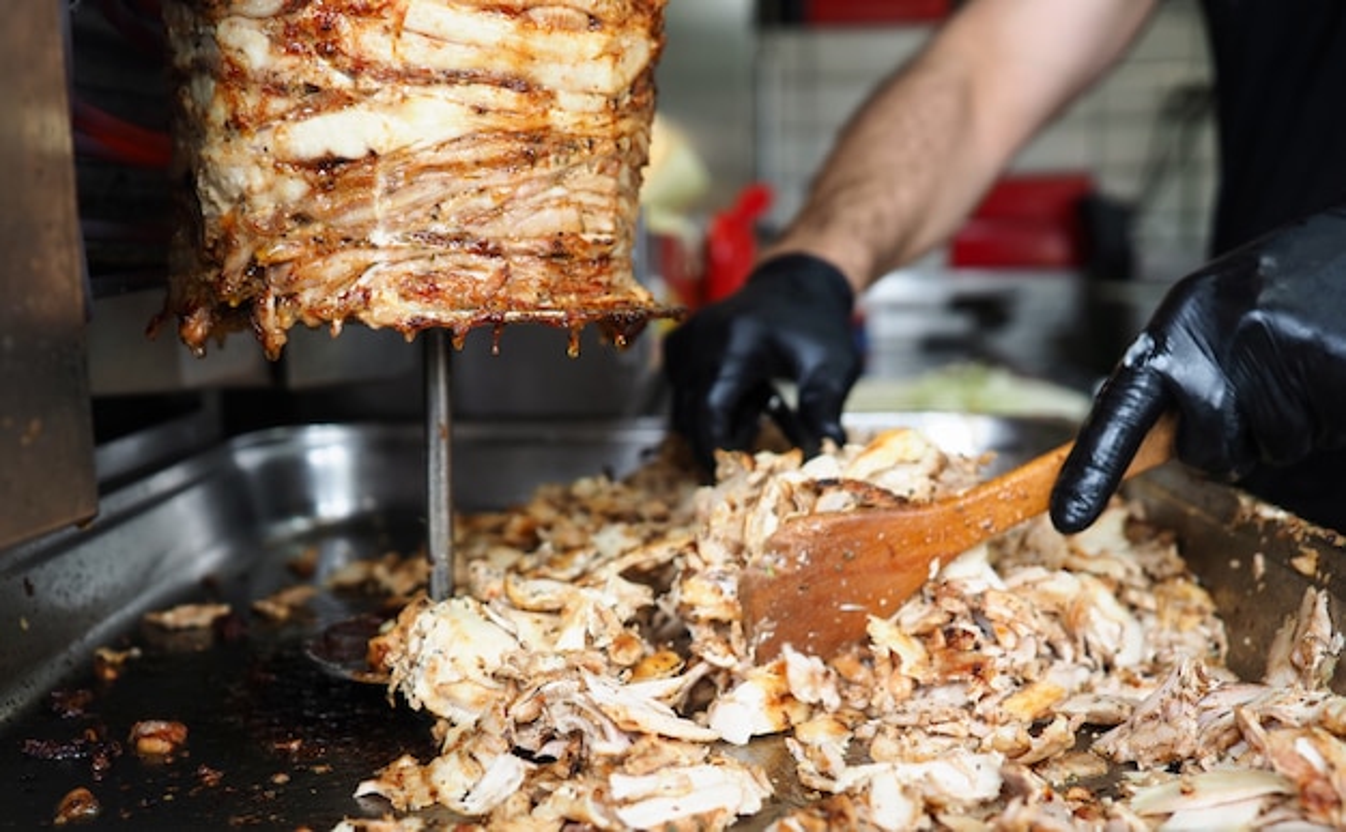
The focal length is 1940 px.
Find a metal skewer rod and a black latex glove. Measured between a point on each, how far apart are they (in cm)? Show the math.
Metal skewer rod: at (439, 467), depth ≈ 96.5 cm
Black latex glove: at (766, 353), depth ≈ 109.1 cm
Gap in the image plane ≈ 17.9 cm
Depth gap = 109.1 − 96.5 = 12.6 cm
Straight-line distance = √(gap in the image plane² + depth gap²) = √(17.9² + 12.6²) = 21.9 cm
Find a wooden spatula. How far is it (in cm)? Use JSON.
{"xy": [889, 555], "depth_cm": 92.6}
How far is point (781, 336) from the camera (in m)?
1.088
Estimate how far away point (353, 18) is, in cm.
78.6
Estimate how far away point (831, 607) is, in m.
0.921
